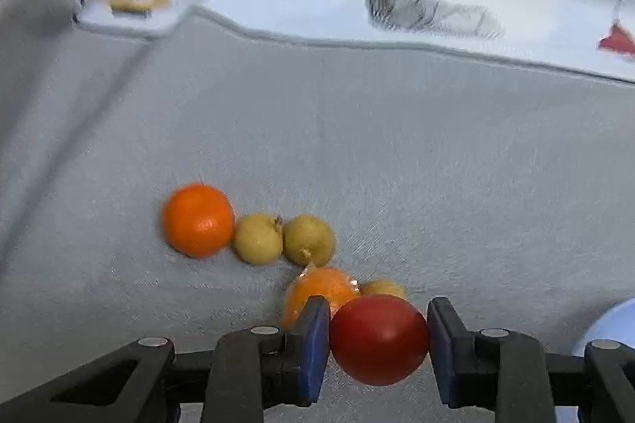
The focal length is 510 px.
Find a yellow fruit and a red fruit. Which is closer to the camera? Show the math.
Yellow fruit: at (256, 242), depth ≈ 26.1 cm
Red fruit: at (378, 335), depth ≈ 13.9 cm
Comparison: 13.9 < 26.1
Closer to the camera: red fruit
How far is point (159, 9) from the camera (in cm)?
36.5
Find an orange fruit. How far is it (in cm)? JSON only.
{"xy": [198, 217], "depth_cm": 25.2}
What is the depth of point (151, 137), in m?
0.297
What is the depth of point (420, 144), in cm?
35.0
